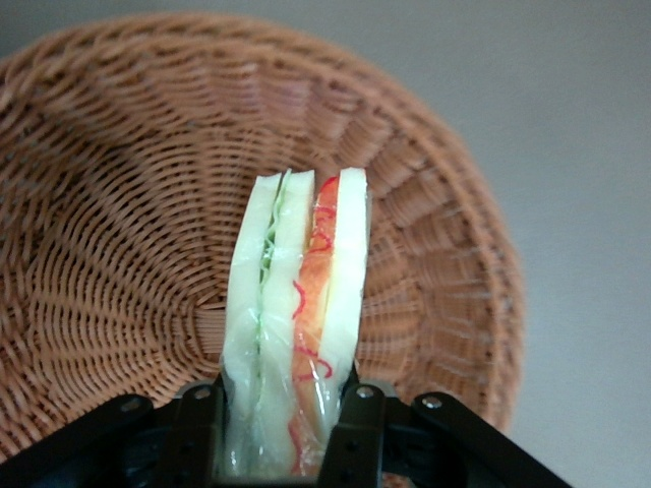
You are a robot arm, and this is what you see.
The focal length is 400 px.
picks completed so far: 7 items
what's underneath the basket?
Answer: a plain grey surface
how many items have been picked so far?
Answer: 7 items
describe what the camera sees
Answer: A black gripper is holding a clear-wrapped sandwich over a round brown woven basket on a plain grey surface.
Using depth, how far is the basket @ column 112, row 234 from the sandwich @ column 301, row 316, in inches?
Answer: 5.5 inches.
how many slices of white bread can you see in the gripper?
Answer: There are three slices of bread.
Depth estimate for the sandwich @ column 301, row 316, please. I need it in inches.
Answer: 5.2 inches.
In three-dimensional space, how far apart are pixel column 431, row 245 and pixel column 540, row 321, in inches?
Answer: 3.9 inches.
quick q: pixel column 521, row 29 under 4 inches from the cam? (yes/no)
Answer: No.
